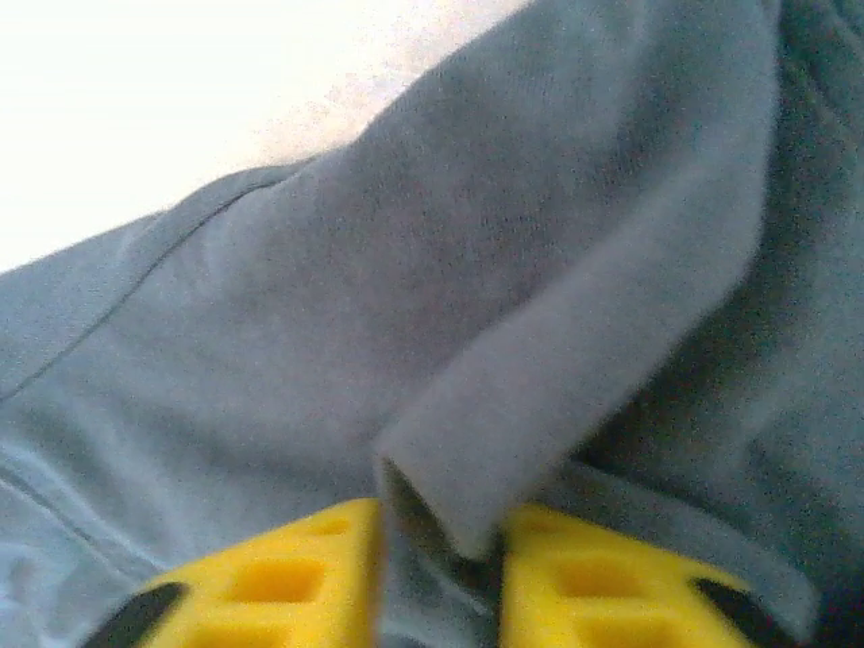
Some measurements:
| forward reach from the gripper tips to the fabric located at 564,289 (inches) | 0.6 |
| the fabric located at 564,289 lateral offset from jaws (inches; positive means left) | -0.9 |
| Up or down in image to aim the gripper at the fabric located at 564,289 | up |
